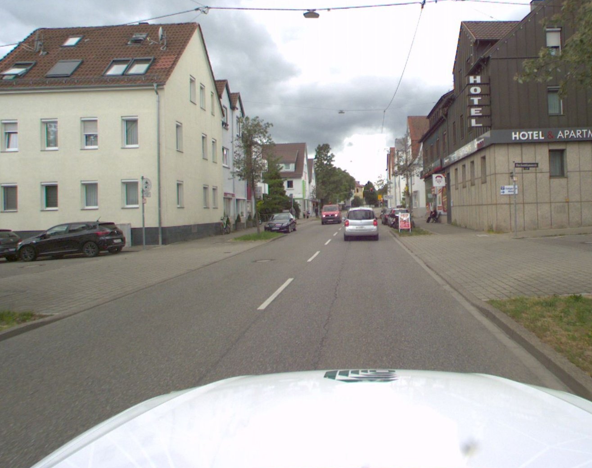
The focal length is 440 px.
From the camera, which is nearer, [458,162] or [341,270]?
[341,270]

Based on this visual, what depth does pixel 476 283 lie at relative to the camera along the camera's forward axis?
8.30 m

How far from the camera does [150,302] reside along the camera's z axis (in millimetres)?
8469

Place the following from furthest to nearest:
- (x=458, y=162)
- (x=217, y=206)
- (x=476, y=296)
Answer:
(x=217, y=206), (x=458, y=162), (x=476, y=296)

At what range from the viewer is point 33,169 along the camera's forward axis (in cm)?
2267

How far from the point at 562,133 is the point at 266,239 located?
50.7 ft

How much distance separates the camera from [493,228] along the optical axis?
20.0 m

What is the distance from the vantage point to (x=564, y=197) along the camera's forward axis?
18833 mm

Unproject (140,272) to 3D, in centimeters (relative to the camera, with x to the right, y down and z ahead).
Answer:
(-419, 101, 1291)

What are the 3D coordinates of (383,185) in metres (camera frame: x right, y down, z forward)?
(12.08, -6.49, 57.65)

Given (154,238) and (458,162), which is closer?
(154,238)

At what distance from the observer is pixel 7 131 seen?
23.0 metres

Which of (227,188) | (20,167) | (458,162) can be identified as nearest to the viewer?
(20,167)

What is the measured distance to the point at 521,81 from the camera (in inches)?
183

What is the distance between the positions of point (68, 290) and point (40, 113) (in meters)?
15.8

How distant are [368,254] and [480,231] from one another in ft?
33.3

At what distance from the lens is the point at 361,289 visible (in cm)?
828

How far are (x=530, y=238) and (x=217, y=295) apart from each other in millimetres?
14147

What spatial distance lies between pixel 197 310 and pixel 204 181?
20.1m

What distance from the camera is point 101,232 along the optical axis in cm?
1840

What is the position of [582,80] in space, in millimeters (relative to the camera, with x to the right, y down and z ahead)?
(2819, -1483, 3859)

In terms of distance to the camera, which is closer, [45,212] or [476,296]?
[476,296]

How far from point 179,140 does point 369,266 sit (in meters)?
15.6
